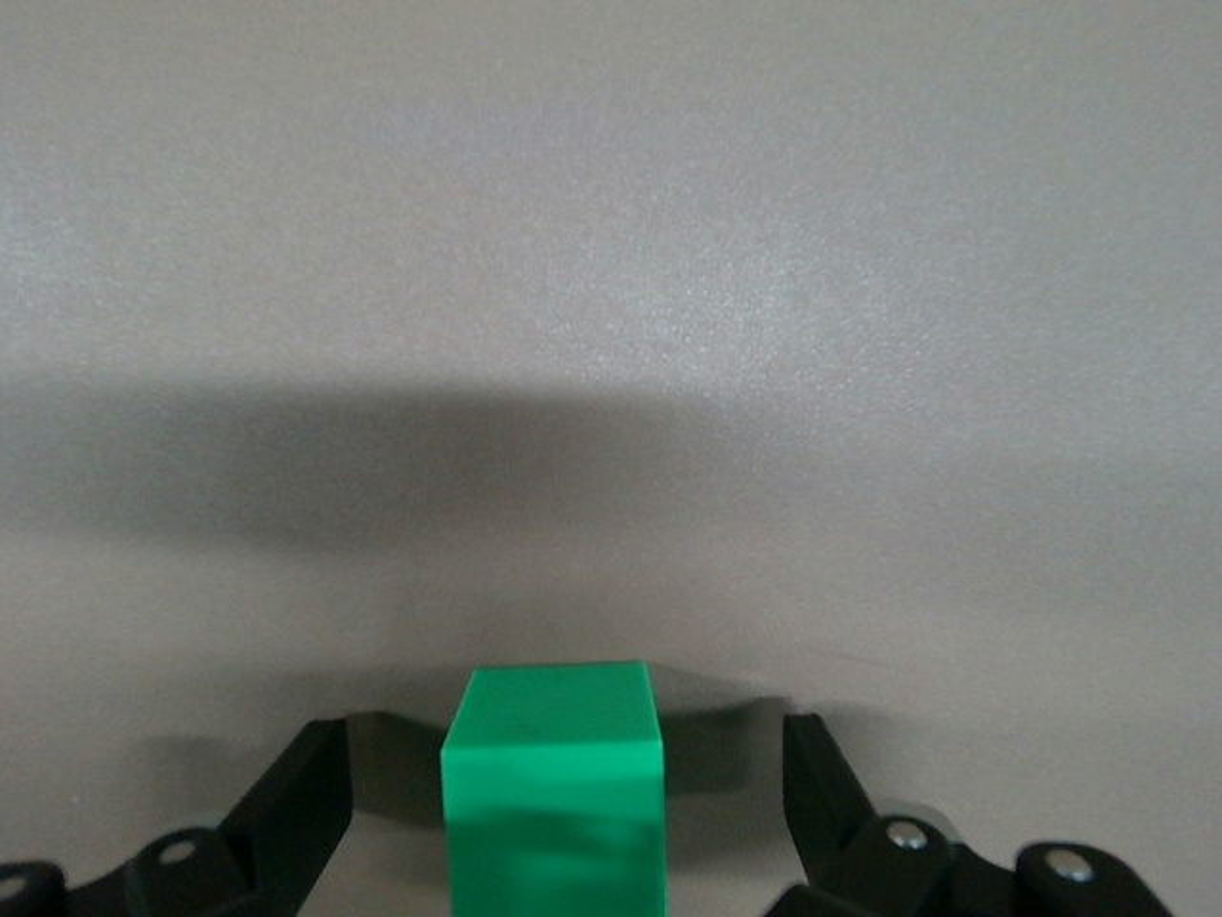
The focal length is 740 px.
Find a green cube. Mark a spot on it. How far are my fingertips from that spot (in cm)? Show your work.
Where the fingertips would meet: at (567, 730), depth: about 16.4 cm
Green cube: at (554, 793), depth: about 11.1 cm
Forward = object depth - fingertip depth = 11.1 - 16.4 = -5.3 cm
Right of the fingertips: about 0.2 cm
Down from the fingertips: about -1.0 cm
Distance = sqrt(forward^2 + right^2 + down^2) = sqrt((-5.3)^2 + 0.2^2 + (-1.0)^2) = 5.4 cm
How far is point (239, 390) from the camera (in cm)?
13.5
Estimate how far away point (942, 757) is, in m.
0.15
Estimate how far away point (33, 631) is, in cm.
13.8
